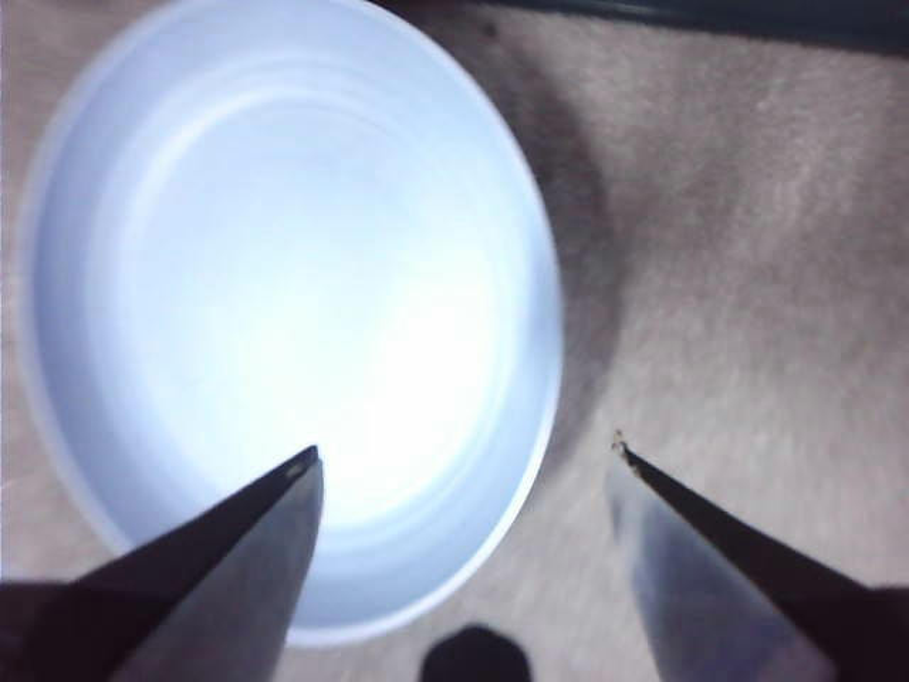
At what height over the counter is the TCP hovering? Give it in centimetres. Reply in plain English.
The tips are 6.4 centimeters up.
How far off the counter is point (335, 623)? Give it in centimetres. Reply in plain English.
It's 2.4 centimeters up.
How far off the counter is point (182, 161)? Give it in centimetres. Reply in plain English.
Its height is 0.0 centimeters.
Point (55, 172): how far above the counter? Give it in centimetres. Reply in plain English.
Its height is 2.4 centimeters.
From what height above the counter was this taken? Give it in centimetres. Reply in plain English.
It's 18.5 centimeters up.
